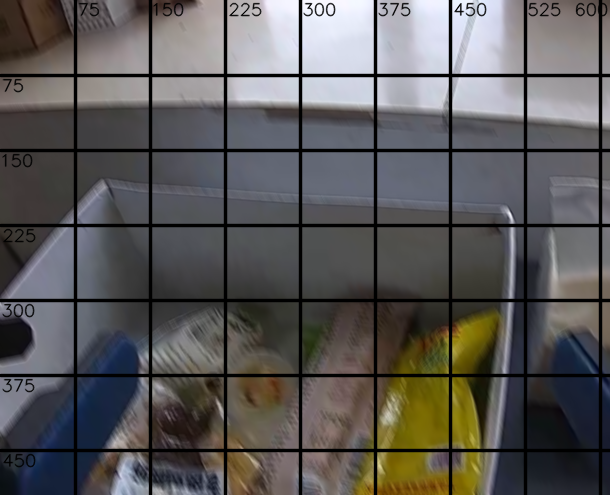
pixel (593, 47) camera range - 36.7 centimetres.
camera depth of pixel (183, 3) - 69.0 centimetres.
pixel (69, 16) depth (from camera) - 70.4 centimetres.
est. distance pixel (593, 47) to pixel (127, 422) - 48.0 centimetres.
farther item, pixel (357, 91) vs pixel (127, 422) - Pixel (357, 91).
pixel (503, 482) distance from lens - 25.7 centimetres.
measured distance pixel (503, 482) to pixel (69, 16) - 86.1 centimetres.
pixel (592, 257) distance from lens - 24.9 centimetres.
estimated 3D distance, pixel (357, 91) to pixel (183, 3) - 47.4 centimetres.
